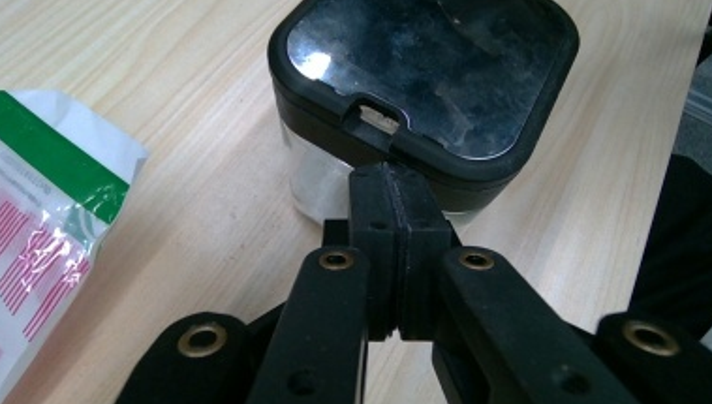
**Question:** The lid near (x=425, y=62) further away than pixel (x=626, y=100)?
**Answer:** no

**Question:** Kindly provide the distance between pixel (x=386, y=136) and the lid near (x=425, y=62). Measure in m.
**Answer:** ~0.023 m

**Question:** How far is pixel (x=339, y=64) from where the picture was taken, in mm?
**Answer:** ~104 mm

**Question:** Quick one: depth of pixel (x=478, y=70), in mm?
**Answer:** ~107 mm

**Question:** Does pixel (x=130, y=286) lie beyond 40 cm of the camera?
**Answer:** no

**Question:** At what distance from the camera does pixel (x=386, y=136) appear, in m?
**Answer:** ~0.102 m

